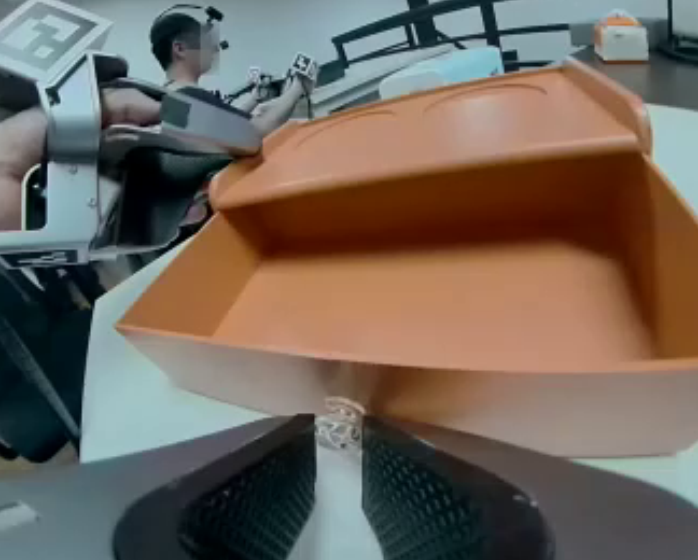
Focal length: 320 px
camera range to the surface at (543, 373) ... 0.082 m
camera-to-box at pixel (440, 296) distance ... 0.167 m
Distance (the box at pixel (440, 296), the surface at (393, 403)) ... 0.070 m
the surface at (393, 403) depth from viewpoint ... 0.117 m
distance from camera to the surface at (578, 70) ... 0.156 m
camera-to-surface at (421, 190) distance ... 0.167 m
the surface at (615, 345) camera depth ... 0.116 m
